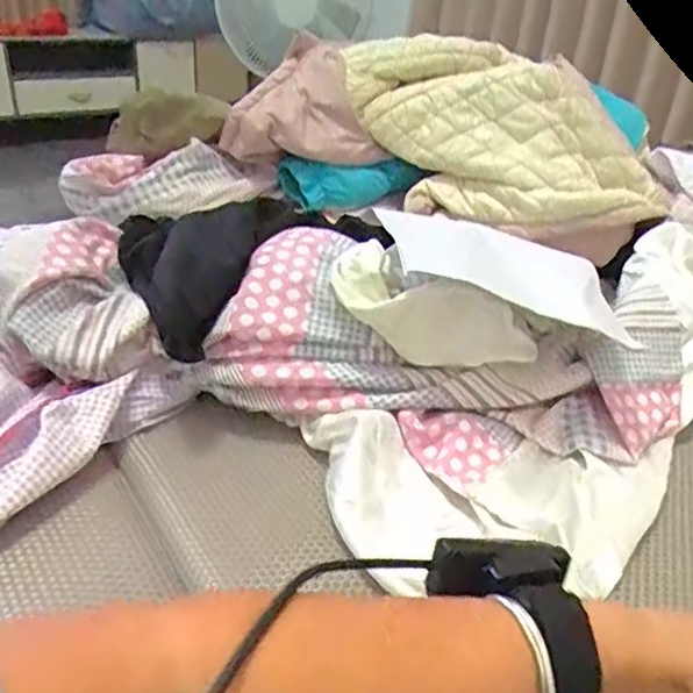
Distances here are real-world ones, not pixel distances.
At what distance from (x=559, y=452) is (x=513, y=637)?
280 mm

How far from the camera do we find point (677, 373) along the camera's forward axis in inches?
23.26

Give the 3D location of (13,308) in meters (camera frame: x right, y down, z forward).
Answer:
(-0.251, -0.028, 0.517)

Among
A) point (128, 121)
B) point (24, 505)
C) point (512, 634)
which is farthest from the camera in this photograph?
point (128, 121)

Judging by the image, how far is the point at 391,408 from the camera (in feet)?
1.708

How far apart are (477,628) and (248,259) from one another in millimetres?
356

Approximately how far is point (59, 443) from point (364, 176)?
18.86 inches

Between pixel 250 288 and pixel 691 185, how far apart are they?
1.789ft

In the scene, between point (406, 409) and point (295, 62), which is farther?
point (295, 62)

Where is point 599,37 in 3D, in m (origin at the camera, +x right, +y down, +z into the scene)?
(0.614, -0.750, 1.666)

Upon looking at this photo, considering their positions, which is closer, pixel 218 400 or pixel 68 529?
pixel 68 529

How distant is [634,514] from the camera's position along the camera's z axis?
1.589ft

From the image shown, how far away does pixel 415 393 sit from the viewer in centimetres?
51.9

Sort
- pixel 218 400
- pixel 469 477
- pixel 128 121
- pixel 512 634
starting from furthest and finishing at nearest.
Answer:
pixel 128 121
pixel 218 400
pixel 469 477
pixel 512 634

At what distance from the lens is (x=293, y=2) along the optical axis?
1.264 m

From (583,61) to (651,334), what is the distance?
4.436ft

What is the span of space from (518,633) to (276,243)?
0.363 metres

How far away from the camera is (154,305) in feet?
1.741

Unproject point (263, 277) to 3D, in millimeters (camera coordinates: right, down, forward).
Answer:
(-65, -54, 533)

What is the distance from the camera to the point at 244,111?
2.496ft

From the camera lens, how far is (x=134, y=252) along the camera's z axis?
0.583 meters

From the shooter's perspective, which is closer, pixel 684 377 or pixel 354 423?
pixel 354 423

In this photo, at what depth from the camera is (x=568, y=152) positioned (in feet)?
2.544
